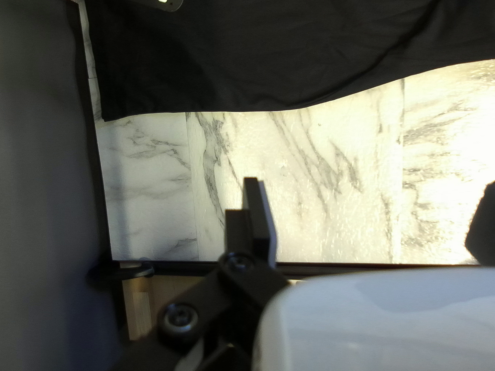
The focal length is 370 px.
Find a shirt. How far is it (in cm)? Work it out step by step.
Pixel: (265, 55)
Opposite edges: (95, 60), (483, 60)
Apparent size = 483 - 95 = 388 px
Physical size: about 53.7 cm
Distance from the camera = focal length * physical size / apparent size = 370 * 53.7 / 388 = 51.2 cm
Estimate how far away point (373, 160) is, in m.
0.522
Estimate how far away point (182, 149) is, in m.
0.582
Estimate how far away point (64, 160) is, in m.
0.573
